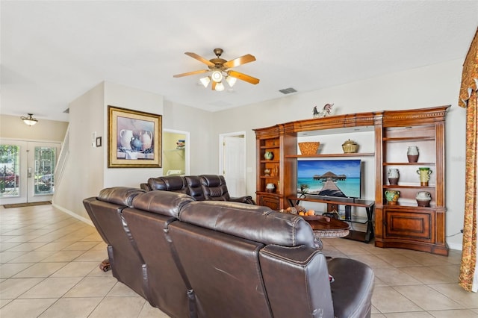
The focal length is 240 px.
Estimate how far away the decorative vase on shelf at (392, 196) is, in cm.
363.9
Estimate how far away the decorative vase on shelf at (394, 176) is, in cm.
371.7
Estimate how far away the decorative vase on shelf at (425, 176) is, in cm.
349.8
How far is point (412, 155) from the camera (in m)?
3.549
